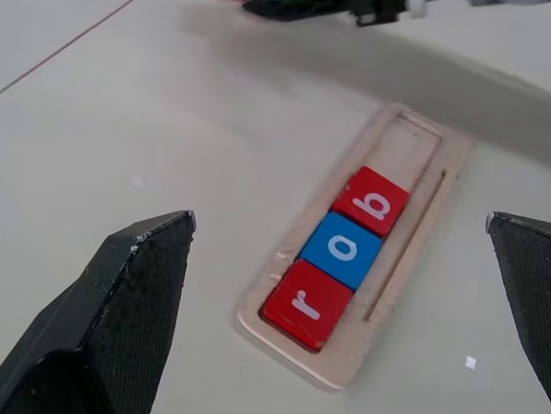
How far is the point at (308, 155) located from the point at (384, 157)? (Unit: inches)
~1.7 in.
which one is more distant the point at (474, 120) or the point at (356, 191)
The point at (474, 120).
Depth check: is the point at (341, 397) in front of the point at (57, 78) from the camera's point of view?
Yes.
